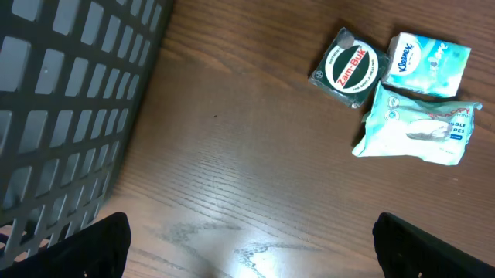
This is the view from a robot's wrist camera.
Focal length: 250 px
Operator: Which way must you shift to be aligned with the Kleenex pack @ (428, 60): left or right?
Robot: right
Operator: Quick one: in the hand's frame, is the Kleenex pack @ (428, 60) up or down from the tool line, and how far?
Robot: 33 millimetres up
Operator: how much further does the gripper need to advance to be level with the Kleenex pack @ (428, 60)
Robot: 197 millimetres
